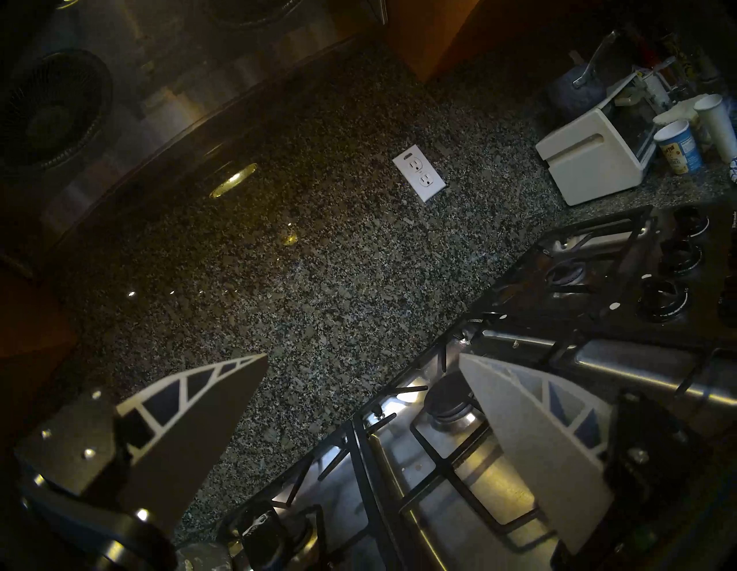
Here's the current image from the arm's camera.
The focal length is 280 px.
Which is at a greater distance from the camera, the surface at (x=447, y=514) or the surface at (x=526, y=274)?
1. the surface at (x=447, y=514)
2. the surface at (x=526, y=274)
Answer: 2
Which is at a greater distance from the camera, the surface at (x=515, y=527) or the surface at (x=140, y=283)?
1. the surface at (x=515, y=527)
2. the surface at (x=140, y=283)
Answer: 2
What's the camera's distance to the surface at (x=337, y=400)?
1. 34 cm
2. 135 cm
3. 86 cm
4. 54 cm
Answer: 4
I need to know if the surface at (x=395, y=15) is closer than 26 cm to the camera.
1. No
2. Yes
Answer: 1
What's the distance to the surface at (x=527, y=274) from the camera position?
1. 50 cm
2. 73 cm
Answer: 1
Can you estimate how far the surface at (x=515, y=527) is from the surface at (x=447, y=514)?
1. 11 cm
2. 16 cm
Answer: 1
